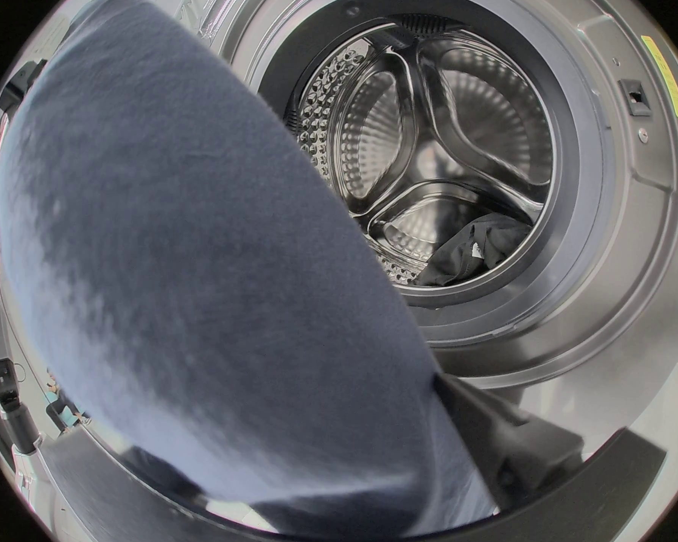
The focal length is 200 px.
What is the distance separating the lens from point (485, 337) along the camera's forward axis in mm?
132

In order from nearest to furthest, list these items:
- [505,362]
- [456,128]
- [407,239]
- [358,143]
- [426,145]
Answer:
[505,362]
[456,128]
[426,145]
[358,143]
[407,239]

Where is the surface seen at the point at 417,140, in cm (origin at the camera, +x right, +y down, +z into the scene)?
(14.6, -24.8, 31.4)

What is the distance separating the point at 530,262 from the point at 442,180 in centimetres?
27.5

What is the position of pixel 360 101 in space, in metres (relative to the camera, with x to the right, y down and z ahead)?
(0.042, -0.367, 0.342)

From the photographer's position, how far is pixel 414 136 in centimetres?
31.4

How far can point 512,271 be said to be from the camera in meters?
0.145

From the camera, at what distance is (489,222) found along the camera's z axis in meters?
0.233

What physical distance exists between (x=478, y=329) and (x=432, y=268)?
0.446ft

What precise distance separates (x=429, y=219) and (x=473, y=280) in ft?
0.894

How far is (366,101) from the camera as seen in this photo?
1.115ft

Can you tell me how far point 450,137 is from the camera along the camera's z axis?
27.5cm

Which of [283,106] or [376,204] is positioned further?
[376,204]

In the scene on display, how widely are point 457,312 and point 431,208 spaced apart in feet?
1.012

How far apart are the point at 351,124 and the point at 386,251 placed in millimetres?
319

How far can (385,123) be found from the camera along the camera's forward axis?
1.125 ft

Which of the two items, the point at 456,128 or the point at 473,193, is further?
the point at 473,193

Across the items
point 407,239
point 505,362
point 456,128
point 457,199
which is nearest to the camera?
point 505,362

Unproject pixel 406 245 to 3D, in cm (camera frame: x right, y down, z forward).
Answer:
(17.0, -6.5, 47.6)

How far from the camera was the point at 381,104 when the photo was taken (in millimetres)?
328

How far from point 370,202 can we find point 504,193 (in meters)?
0.294

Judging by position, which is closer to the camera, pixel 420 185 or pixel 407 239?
pixel 420 185

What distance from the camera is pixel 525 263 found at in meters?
0.132
